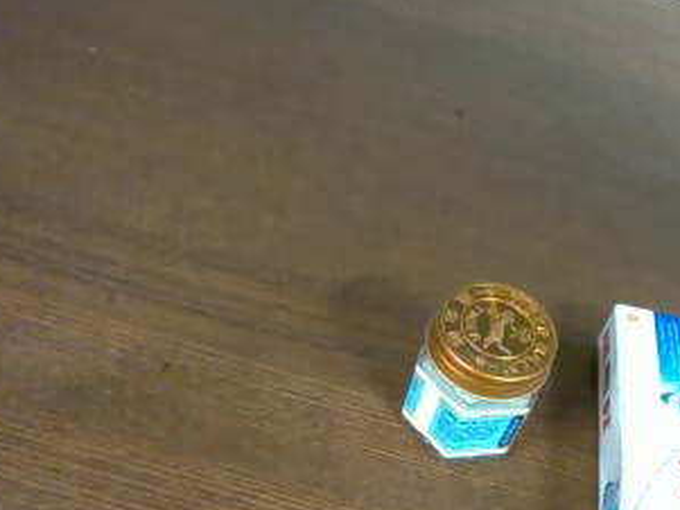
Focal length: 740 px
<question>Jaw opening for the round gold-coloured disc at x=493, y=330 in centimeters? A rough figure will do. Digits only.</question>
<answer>4</answer>
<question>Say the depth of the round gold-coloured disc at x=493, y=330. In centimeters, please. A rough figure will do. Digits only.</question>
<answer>22</answer>
